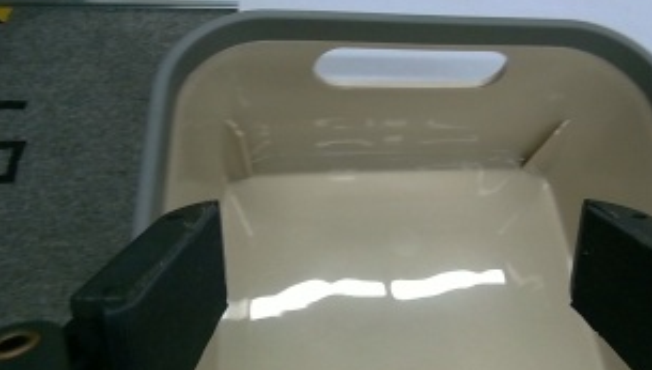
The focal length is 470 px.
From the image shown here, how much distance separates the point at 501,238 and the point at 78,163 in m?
0.910

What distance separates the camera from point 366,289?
0.220 metres

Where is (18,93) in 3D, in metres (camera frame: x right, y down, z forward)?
(-0.633, -0.190, 1.012)

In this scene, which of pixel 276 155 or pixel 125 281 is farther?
pixel 276 155

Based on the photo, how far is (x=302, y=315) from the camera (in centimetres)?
21.4

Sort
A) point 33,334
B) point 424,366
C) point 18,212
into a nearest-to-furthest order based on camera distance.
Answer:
point 33,334 < point 424,366 < point 18,212

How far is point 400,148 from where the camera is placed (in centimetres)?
24.4

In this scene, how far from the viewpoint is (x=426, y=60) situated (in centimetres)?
28.7

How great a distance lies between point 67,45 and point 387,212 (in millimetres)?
1082

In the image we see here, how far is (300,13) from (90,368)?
0.482 feet

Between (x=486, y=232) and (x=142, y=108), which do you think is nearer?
(x=486, y=232)

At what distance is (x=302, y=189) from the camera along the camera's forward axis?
243 millimetres

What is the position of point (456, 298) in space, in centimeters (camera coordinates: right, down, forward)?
(6.4, 5.5, 22.0)

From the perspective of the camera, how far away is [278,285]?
8.64 inches

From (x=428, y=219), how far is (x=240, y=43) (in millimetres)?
125

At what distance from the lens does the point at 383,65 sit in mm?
283

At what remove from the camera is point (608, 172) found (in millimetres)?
203

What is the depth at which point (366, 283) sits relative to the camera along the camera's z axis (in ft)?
0.726

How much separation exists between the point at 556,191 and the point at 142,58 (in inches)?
40.18

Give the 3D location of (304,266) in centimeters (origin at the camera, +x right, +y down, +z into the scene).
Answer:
(-1.0, 3.9, 22.4)

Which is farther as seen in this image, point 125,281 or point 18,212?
point 18,212

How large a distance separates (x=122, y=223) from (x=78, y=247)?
0.272ft

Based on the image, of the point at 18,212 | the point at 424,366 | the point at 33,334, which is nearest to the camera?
the point at 33,334
